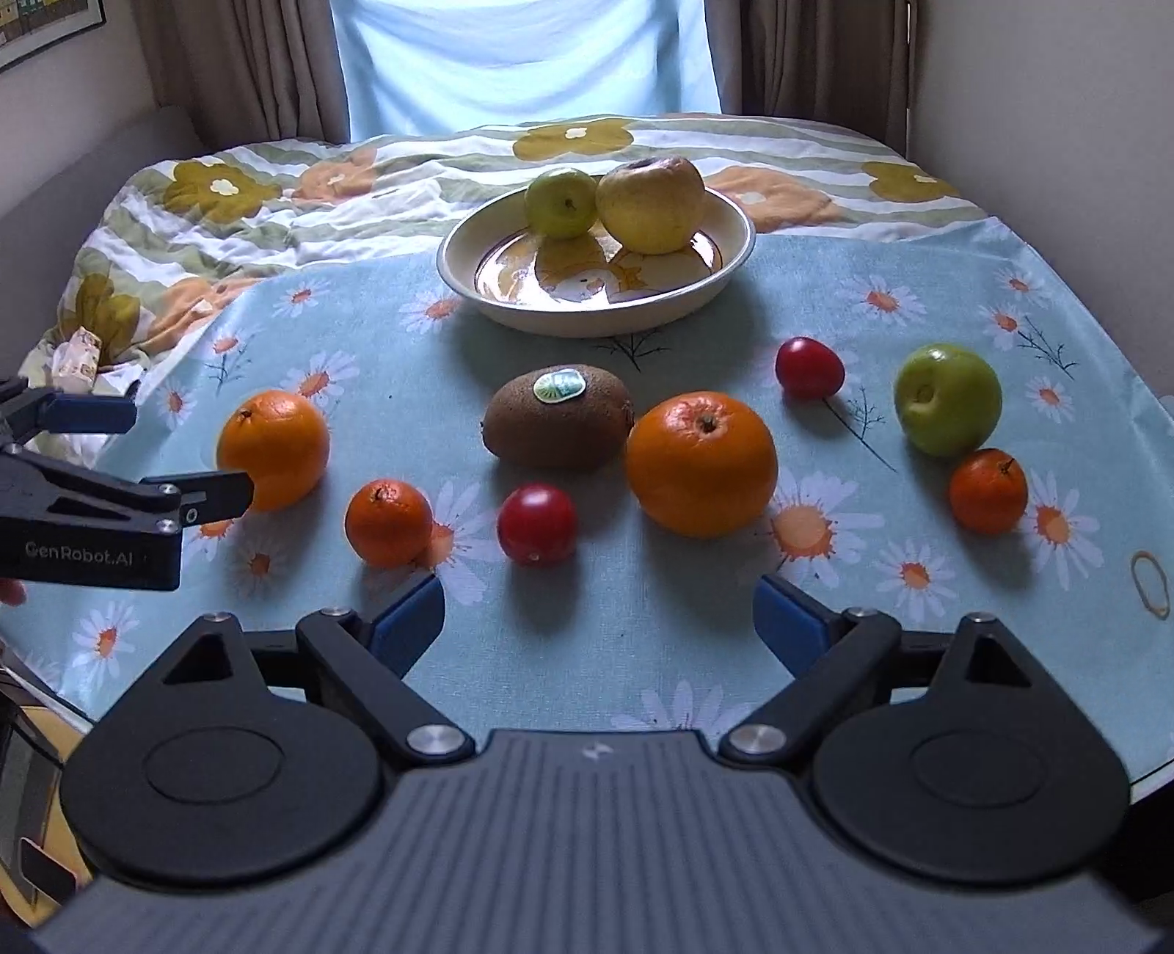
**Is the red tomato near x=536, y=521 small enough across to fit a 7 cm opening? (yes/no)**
Yes

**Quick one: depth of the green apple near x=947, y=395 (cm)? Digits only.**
20.1

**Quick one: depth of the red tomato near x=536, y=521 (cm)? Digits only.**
20.0

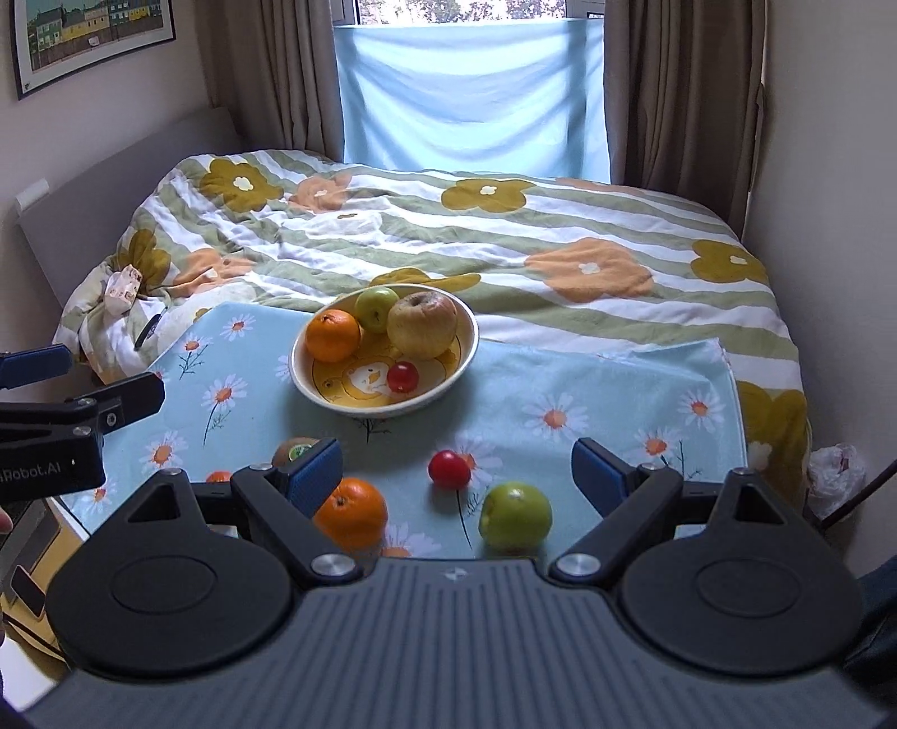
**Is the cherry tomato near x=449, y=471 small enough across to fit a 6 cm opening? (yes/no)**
Yes

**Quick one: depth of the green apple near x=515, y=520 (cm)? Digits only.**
26.6

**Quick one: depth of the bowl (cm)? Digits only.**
42.1

